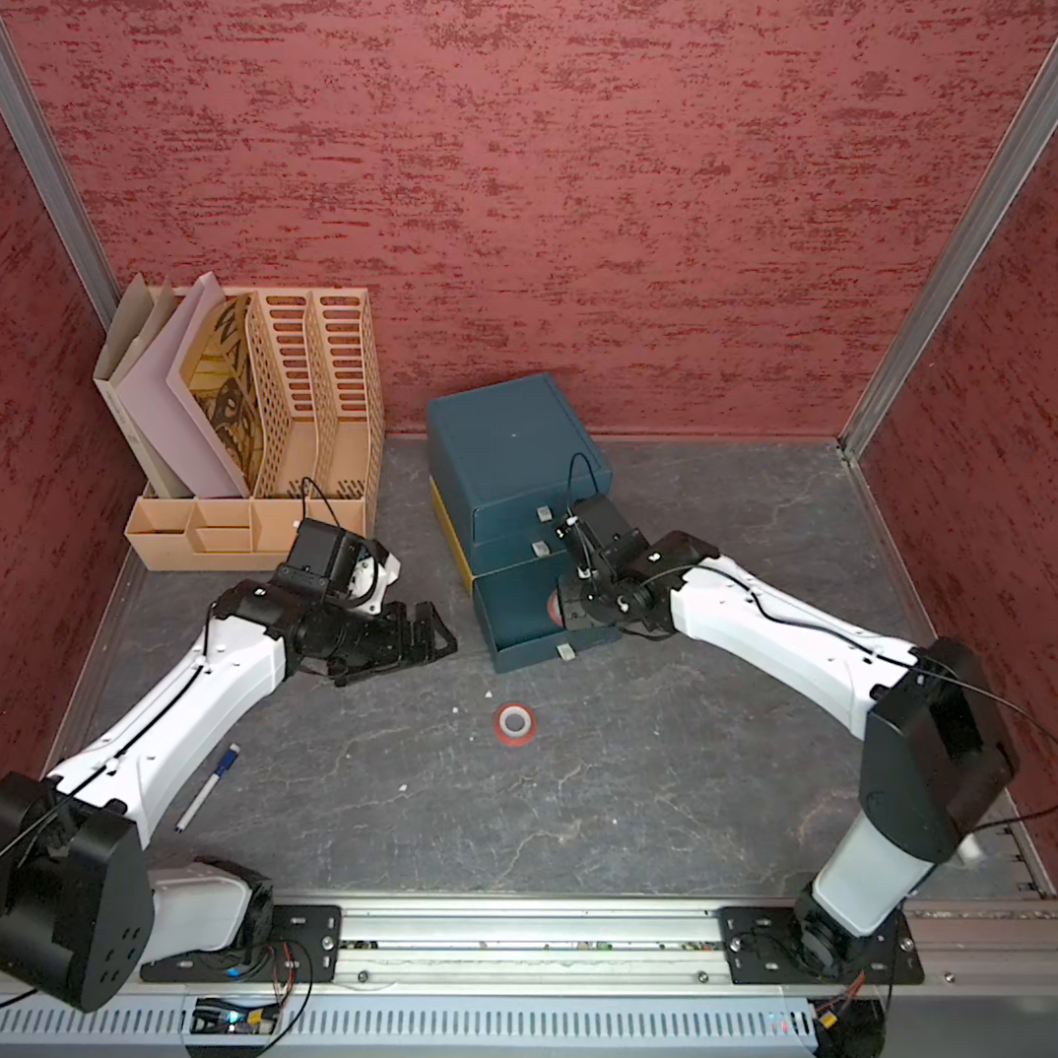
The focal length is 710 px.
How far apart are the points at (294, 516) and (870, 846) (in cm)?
79.2
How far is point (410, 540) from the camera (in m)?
1.101
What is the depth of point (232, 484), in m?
1.019
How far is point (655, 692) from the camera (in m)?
0.947
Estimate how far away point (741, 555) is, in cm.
109.0
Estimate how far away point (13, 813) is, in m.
0.414
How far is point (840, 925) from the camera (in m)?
0.639
